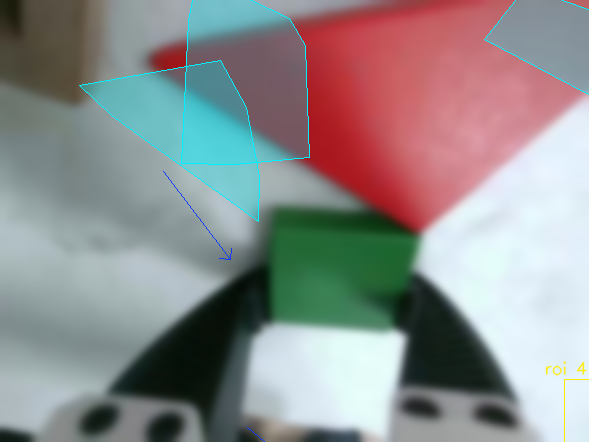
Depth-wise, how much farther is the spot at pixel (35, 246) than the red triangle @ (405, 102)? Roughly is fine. 4 centimetres
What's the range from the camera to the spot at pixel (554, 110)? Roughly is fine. 9 centimetres
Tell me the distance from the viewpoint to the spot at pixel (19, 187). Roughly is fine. 11 centimetres
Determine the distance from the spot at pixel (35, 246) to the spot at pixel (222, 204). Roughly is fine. 6 centimetres
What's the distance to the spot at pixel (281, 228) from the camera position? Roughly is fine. 11 centimetres
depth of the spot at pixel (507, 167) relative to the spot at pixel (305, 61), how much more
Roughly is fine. 2 centimetres
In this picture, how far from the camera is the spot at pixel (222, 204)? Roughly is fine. 11 centimetres
